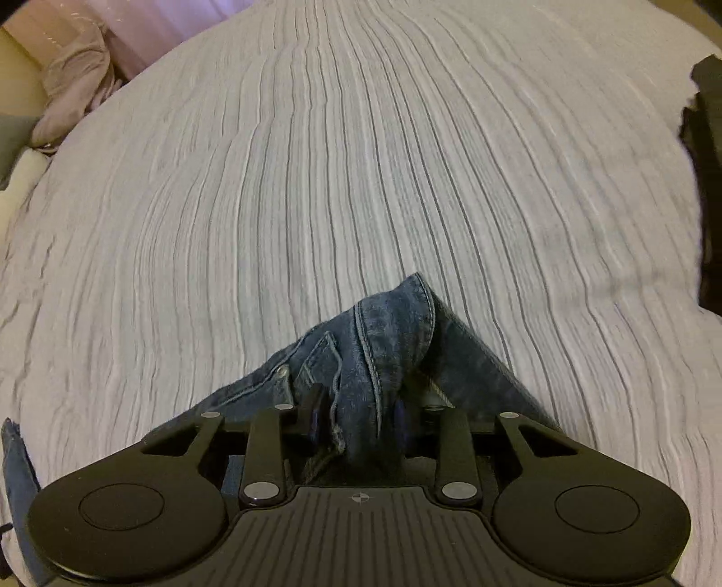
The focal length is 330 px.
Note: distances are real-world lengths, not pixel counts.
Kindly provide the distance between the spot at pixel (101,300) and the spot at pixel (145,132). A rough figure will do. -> About 32cm.
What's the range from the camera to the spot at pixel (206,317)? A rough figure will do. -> About 25cm.
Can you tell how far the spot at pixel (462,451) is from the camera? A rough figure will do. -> About 7cm.
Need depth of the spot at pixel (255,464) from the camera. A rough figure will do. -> About 7cm.
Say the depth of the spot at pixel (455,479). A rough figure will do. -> About 6cm.
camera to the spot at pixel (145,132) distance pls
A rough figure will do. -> About 42cm.
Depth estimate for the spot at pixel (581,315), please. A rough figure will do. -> About 17cm.
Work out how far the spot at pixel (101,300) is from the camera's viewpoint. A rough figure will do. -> About 30cm.
